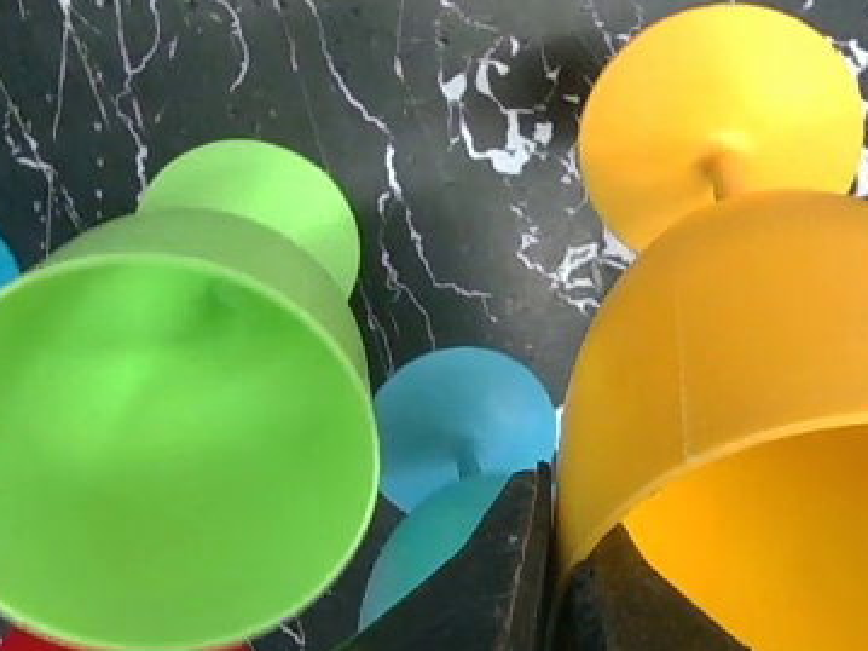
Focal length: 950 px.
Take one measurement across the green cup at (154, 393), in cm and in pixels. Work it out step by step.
Physical size ≈ 8.0 cm
Endpoints: (53, 256), (308, 600)
Apparent size = √((308 - 53)² + (600 - 256)²) = 428 px
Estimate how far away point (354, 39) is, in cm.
30.8
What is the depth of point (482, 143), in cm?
32.8
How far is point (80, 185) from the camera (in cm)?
30.6
